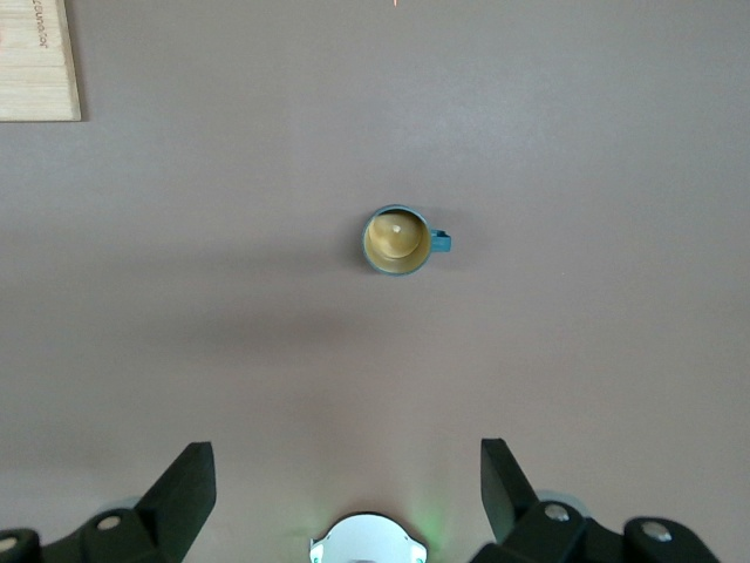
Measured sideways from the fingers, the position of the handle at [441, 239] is 0.096m right.
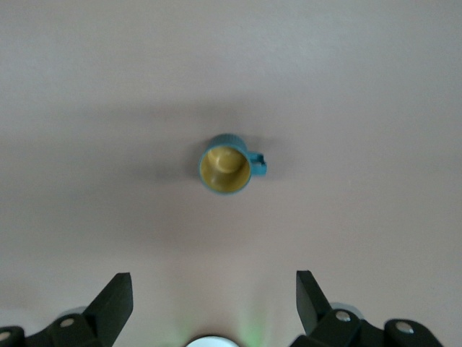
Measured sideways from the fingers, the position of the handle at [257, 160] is 0.058m right.
